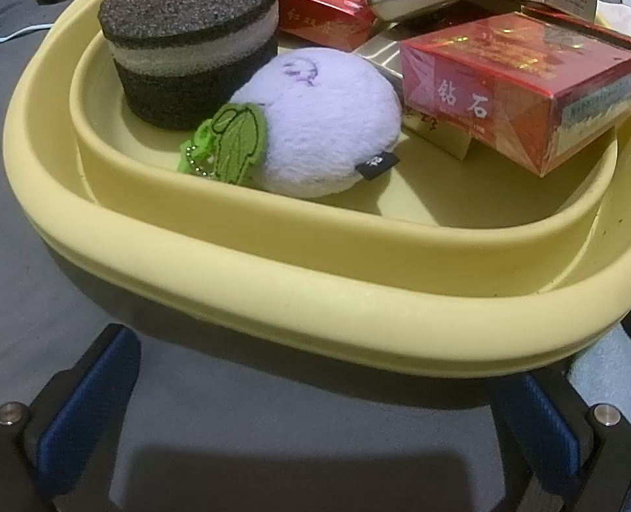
the surface at (597,359) vs the surface at (233,265) nearer: the surface at (233,265)
sensor-to-surface at (182,237) distance: 7.5 centimeters
the surface at (71,452) depth value: 6.8 centimeters
the surface at (486,99) z distance from camera: 8.5 centimeters
depth to the surface at (314,503): 8.8 centimeters
spatial distance the surface at (531,348) to the surface at (597,359): 5.6 centimeters
the surface at (233,265) → the surface at (314,503) length: 6.5 centimeters
camera depth of the surface at (531,348): 6.5 centimeters
